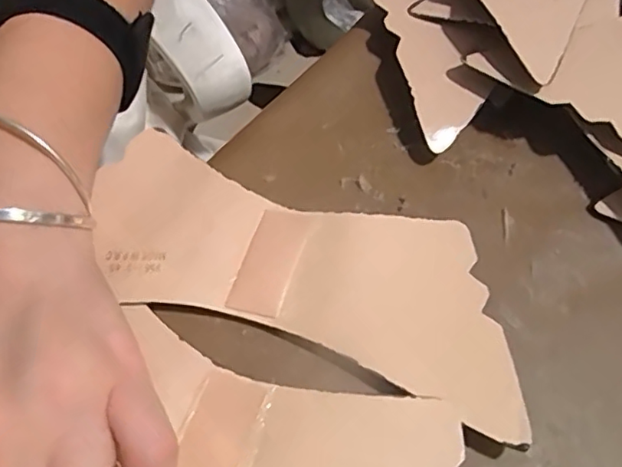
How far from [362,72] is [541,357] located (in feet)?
0.587

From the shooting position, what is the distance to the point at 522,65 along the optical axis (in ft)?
0.904

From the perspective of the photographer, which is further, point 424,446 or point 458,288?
point 458,288

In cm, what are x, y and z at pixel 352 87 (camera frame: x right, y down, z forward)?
(2.4, -8.1, 32.5)

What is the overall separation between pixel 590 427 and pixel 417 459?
0.247ft

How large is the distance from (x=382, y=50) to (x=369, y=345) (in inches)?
6.72

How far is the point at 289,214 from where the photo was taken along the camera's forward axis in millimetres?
269

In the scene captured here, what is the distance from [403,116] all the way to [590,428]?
0.547 ft

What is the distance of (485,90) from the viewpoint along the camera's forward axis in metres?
0.294

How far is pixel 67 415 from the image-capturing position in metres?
0.167

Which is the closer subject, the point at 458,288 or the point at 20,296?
the point at 20,296

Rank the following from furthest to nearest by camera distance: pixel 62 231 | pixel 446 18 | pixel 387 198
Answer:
1. pixel 446 18
2. pixel 387 198
3. pixel 62 231

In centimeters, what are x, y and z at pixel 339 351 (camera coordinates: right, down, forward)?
(1.2, 4.7, 23.6)

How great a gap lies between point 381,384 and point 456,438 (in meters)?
0.034

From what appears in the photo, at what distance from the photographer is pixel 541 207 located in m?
0.283

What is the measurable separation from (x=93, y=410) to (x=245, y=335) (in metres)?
0.085

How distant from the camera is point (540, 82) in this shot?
10.74 inches

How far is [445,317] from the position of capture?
0.244 metres

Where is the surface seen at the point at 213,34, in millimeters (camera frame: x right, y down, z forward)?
(-68, -140, 411)

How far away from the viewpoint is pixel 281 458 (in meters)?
0.217

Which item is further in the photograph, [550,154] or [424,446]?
[550,154]

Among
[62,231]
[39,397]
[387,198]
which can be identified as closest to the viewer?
[39,397]

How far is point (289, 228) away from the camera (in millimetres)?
267
